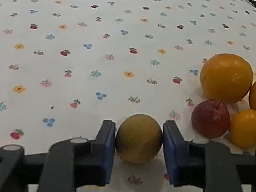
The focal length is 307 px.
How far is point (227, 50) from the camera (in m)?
0.289
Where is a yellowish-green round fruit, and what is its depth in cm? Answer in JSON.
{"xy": [139, 138], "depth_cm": 14.3}
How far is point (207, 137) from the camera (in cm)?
18.9
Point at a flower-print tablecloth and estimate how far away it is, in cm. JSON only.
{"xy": [20, 48], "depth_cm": 22.8}
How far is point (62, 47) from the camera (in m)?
0.240
